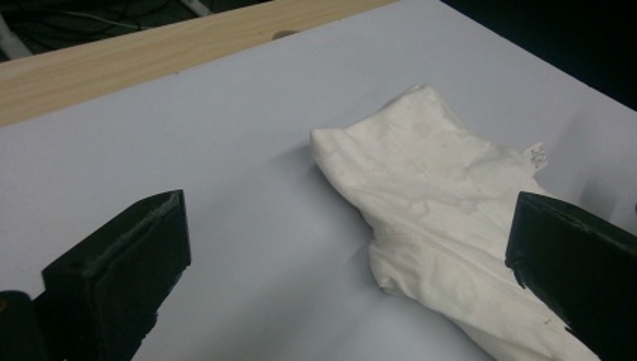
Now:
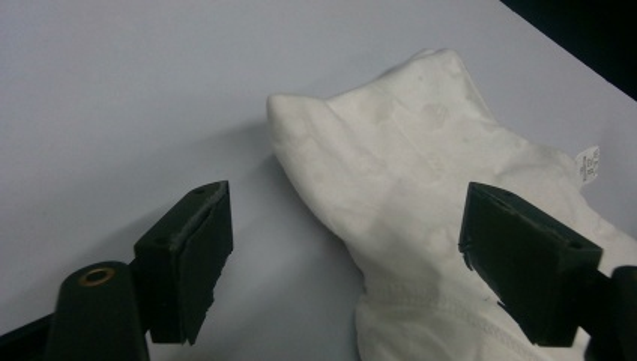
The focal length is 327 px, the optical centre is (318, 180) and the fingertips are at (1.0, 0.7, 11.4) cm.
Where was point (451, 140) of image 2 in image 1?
[433, 146]
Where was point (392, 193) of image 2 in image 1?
[389, 181]
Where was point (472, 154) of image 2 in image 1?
[448, 154]
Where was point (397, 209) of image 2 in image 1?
[391, 191]
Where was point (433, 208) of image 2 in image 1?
[417, 190]
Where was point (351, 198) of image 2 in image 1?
[362, 184]
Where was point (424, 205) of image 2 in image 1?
[410, 188]
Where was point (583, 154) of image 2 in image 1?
[531, 148]
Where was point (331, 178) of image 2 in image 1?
[349, 173]
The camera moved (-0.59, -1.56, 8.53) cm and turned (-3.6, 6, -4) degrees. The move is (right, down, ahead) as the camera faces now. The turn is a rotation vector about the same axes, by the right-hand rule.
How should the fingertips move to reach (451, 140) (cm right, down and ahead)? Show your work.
Match in image 1: (433, 146)
Lens distortion: small
With the camera's turn undone = (433, 146) rotated by (3.6, -6, 4) degrees = (399, 133)
Shift in x = 399 − 451 = -52 px
Pixels from centre = 399 − 318 = 81 px
Depth = (focal length × move right − pixels from centre × move ahead) ÷ shift = (327 × (-0.59) − 81 × 8.53) ÷ (-52) = (-192.93 − 690.93) ÷ (-52) = -883.86 ÷ (-52) = 17.0 cm
Right of the camera = (x − centre x) × depth ÷ focal length = (451 − 318) × 17.0 ÷ 327 = 6.9 cm
Down from the camera = (y − centre y) × depth ÷ focal length = (140 − 180) × 17.0 ÷ 327 = -2.1 cm
From the fingertips = (right, down, depth) − fingertips = (6.9, -2.1, 17.0) − (1.0, 0.7, 11.4) = (5.9, -2.8, 5.6) cm
Would closing now pinch that exact spot? no
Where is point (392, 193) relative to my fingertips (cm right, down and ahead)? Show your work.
Match in image 1: (389, 181)
Lens distortion: small
With the camera's turn undone = (389, 181) rotated by (3.6, -6, 4) degrees = (354, 164)
Shift in x = 354 − 392 = -38 px
Pixels from centre = 354 − 318 = 36 px
Depth = (focal length × move right − pixels from centre × move ahead) ÷ shift = (327 × (-0.59) − 36 × 8.53) ÷ (-38) = (-192.93 − 307.08) ÷ (-38) = -500.01 ÷ (-38) = 13.2 cm
Right of the camera = (x − centre x) × depth ÷ focal length = (392 − 318) × 13.2 ÷ 327 = 3.0 cm
Down from the camera = (y − centre y) × depth ÷ focal length = (193 − 180) × 13.2 ÷ 327 = 0.5 cm
From the fingertips = (right, down, depth) − fingertips = (3.0, 0.5, 13.2) − (1.0, 0.7, 11.4) = (2.0, -0.2, 1.8) cm
Would closing now pinch that exact spot? no
